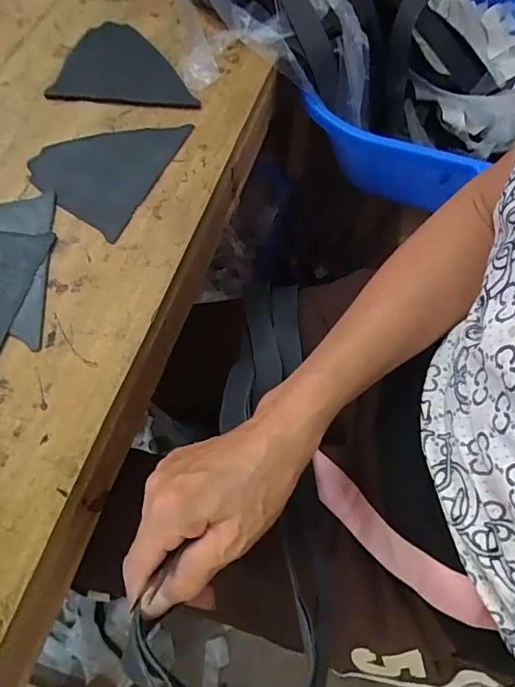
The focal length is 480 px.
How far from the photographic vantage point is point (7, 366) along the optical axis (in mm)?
337

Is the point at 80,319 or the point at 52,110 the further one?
the point at 52,110

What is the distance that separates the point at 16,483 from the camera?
307 millimetres

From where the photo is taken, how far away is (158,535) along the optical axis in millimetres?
250

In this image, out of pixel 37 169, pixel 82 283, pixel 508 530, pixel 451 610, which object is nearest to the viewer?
pixel 508 530

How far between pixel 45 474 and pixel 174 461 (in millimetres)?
93

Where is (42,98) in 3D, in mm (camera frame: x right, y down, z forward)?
(-196, -223, 436)

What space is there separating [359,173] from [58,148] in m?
0.351

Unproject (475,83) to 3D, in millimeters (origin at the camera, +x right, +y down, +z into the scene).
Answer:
(287, -342, 628)

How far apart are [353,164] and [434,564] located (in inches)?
17.47

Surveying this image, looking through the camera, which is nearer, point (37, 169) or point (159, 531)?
point (159, 531)

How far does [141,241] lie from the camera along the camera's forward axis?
1.246 ft

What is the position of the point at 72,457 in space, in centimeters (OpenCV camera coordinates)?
(-12.1, 7.5, 31.4)

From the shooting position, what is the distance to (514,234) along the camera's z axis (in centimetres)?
23.6

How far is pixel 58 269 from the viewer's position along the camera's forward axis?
37.0 cm

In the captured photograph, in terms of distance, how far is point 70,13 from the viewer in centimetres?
48.7

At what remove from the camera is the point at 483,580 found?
286mm

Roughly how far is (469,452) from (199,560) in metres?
0.160

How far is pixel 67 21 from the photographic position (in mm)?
484

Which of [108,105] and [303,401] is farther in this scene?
[108,105]

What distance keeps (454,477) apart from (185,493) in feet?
0.536

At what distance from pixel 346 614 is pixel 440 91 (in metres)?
0.626

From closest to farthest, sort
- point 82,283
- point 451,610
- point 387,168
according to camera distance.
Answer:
point 451,610, point 82,283, point 387,168
